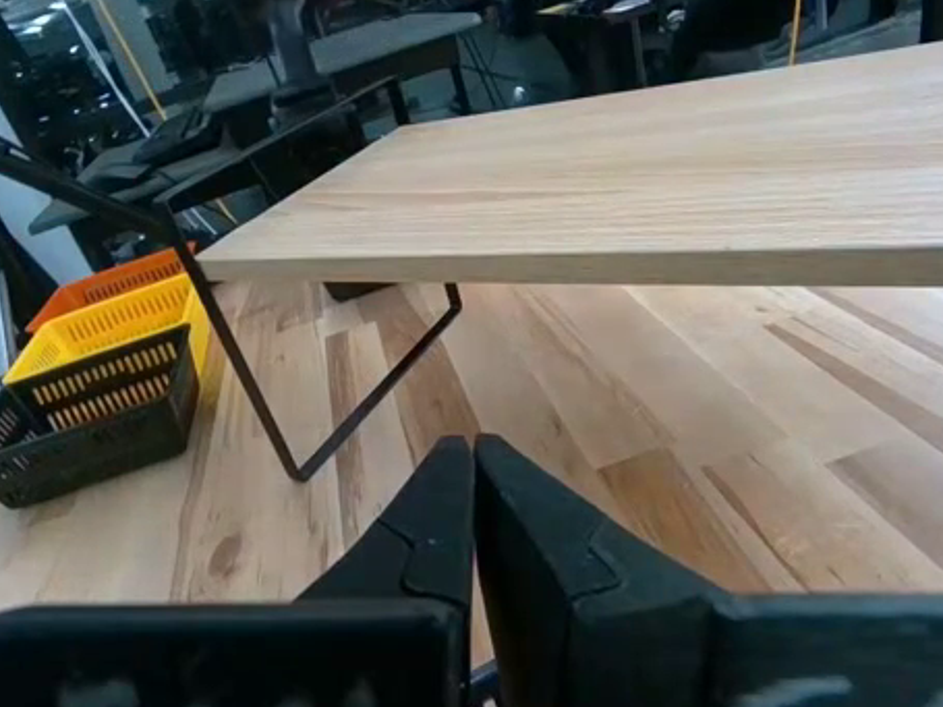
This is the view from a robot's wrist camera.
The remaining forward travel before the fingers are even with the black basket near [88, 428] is 29.9 centimetres.
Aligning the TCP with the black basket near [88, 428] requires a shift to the left.
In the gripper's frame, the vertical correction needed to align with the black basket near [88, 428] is 15.1 centimetres down.
